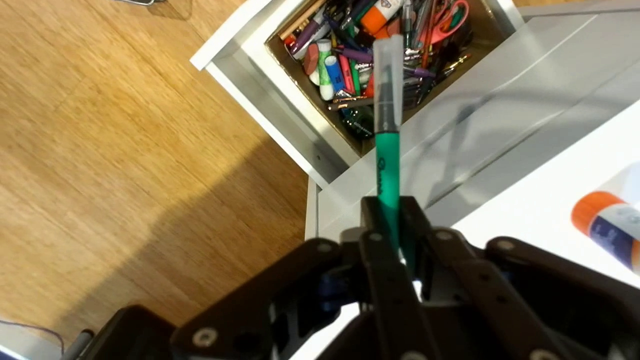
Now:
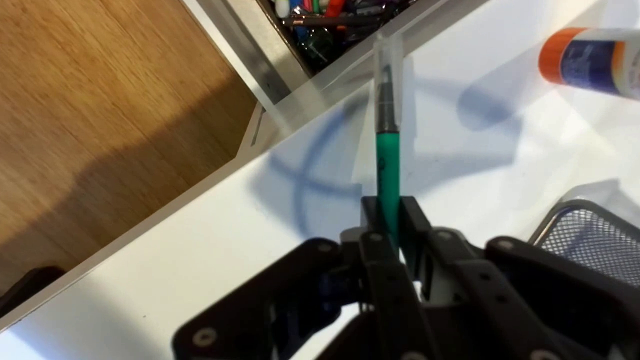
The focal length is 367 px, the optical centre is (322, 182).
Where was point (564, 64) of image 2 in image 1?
[592, 234]
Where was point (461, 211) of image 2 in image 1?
hidden
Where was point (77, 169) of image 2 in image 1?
[151, 221]
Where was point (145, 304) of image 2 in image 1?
out of view
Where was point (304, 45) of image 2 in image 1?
[349, 122]
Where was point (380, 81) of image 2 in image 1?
moved
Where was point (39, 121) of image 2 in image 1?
[117, 183]
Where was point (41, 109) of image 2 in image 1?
[118, 172]
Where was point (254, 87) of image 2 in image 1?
[308, 168]
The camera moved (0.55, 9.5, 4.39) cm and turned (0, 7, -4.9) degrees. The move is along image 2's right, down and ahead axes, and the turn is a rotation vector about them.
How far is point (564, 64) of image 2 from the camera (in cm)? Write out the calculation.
Match in image 1: (592, 234)
Lens distortion: small
Corrected for the turn = (592, 234) rotated by (0, -7, 4.9) degrees = (524, 249)
Shift in y = 249 − 64 = 185 px
Pixels from centre = 249 − 182 = 67 px
Depth = (focal length × move down − pixels from centre × move ahead) ÷ shift = (367 × 9.5 − 67 × 4.39) ÷ 185 = (3486.5 − 294.13) ÷ 185 = 3192.37 ÷ 185 = 17.3 cm
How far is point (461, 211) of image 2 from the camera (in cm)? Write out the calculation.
Match in image 1: hidden, so can't triangulate
Depth by eye ≈ 21.9 cm
